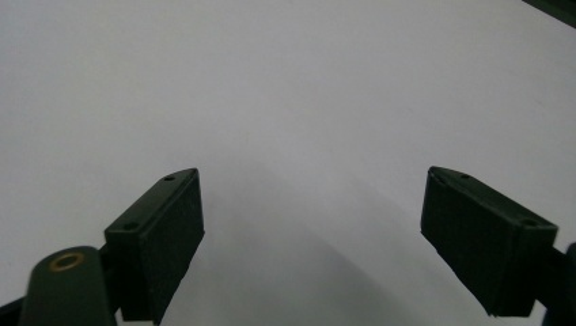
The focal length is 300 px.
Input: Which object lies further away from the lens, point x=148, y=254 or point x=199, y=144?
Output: point x=199, y=144
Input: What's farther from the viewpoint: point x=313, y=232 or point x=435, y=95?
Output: point x=435, y=95
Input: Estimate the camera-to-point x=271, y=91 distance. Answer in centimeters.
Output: 16.7
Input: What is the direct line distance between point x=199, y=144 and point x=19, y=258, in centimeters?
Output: 7.4
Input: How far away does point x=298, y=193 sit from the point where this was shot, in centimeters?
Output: 13.7
